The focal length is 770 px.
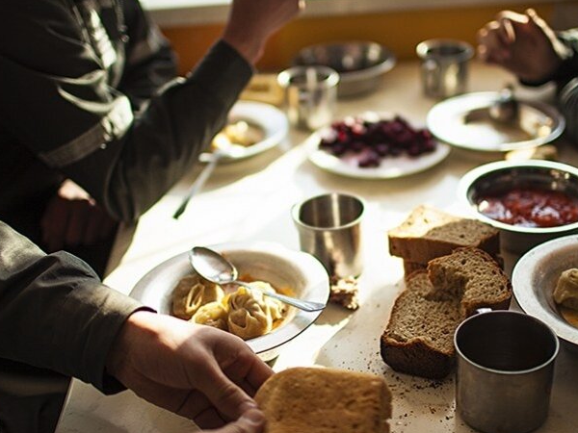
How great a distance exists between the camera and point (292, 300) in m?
1.17

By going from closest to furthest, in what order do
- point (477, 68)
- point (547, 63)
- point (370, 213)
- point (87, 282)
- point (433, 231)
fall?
point (87, 282) → point (433, 231) → point (370, 213) → point (547, 63) → point (477, 68)

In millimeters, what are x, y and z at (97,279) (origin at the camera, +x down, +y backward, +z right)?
(90, -1114, -272)

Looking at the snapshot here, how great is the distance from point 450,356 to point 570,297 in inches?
8.4

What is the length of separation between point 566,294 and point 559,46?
0.93 meters

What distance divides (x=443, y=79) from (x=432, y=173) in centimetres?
41

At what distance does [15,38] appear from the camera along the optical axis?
1421 millimetres

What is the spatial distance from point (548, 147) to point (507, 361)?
773 millimetres

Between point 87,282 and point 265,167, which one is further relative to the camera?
point 265,167

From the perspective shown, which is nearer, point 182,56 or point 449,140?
point 449,140

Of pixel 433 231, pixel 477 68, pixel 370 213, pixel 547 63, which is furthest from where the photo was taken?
pixel 477 68

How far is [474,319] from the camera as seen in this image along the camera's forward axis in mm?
1022

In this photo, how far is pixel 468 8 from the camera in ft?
7.46

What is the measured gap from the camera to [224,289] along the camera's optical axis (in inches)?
50.1

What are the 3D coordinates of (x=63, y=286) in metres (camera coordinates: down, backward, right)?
(0.10, -1.07, -0.31)

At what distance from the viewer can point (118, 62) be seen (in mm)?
1839

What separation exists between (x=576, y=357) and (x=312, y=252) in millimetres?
473

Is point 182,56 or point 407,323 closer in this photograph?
point 407,323

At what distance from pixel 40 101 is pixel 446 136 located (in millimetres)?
875

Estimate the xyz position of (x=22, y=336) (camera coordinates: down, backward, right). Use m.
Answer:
(0.16, -1.07, -0.36)

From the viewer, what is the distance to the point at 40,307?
1.06 metres

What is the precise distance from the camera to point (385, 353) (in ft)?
3.63

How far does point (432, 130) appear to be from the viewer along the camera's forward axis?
1765 millimetres
